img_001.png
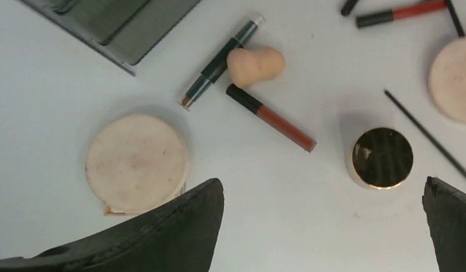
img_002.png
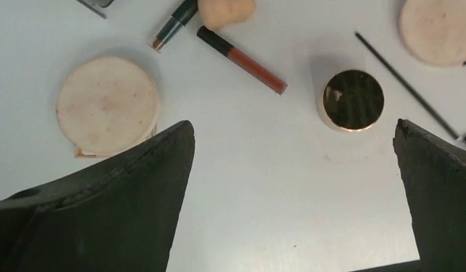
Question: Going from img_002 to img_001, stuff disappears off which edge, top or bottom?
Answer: bottom

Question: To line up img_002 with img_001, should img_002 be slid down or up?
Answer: down

